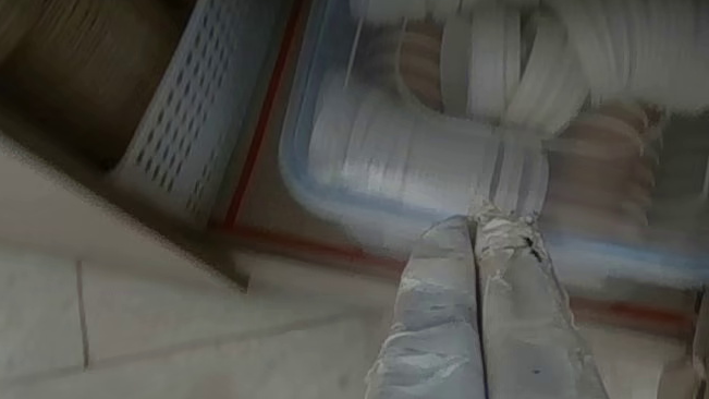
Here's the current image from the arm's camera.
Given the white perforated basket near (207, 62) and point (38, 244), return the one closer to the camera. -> Looks like the white perforated basket near (207, 62).
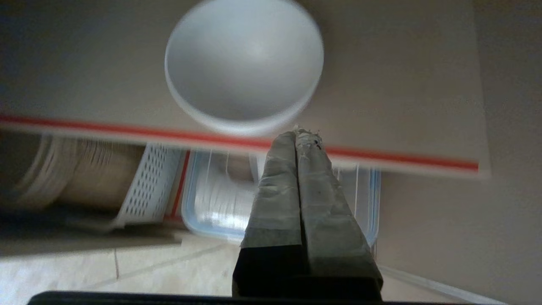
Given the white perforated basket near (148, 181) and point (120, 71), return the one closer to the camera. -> Looks like point (120, 71).
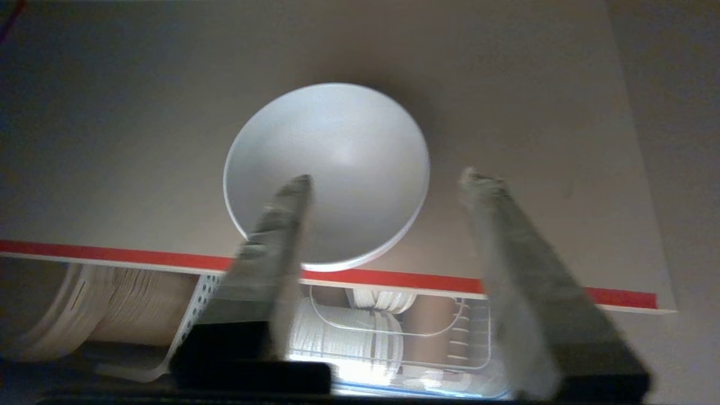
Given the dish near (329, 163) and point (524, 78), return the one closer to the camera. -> Looks like the dish near (329, 163).
